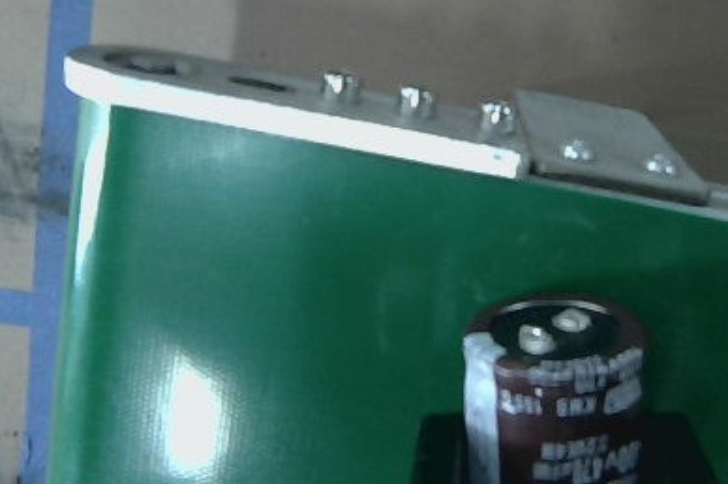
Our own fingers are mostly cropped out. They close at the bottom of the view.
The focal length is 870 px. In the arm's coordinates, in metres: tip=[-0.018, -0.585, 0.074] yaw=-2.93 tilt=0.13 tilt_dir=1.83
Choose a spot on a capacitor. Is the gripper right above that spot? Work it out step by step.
Capacitor: at (550, 396)
Spot straight below the gripper: (550, 468)
Offset right in the image ~ -0.002 m
Offset up in the image ~ 0.027 m
Image right, in the arm's axes = (cos(yaw), sin(yaw)) = (cos(-2.93), sin(-2.93)) = (-0.978, -0.210)
Image up, in the arm's axes = (-sin(yaw), cos(yaw)) = (0.210, -0.978)
Move = offset right * image right + offset up * image up = -0.002 * (-0.978, -0.210) + 0.027 * (0.210, -0.978) = (0.008, -0.026) m
New position = tip + move = (-0.018, -0.585) + (0.008, -0.026) = (-0.010, -0.611) m
Distance to move = sqrt(0.008**2 + (-0.026)**2) = 0.027 m
Lined up (within 0.02 m)? 0.027 >= 0.02, so no
